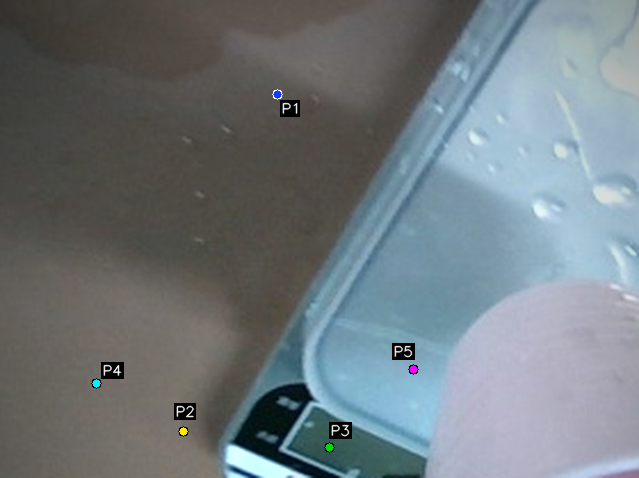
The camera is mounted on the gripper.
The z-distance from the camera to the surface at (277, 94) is 25.7 cm.
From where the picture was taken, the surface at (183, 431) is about 30.7 cm away.
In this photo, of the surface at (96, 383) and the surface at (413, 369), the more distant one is the surface at (96, 383).
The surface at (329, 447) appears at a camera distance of 27.7 cm.
